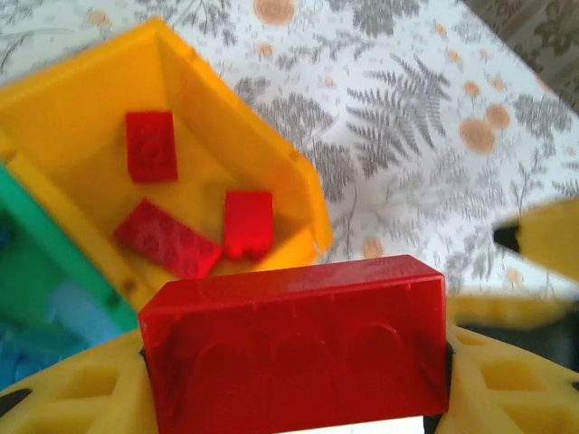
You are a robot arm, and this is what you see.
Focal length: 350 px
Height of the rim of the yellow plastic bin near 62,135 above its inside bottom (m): 0.077
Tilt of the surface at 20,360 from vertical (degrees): 86
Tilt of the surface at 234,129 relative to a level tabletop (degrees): 88
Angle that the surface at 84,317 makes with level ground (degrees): 4
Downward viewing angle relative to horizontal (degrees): 68
